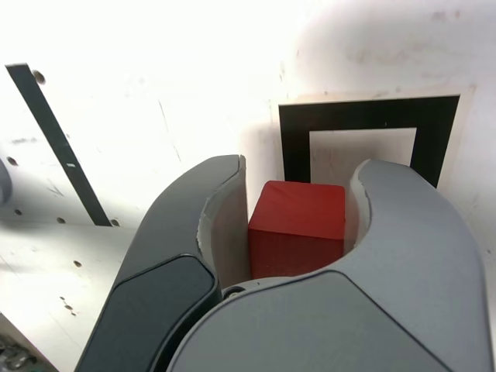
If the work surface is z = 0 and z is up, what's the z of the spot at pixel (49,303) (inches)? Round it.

0 inches.

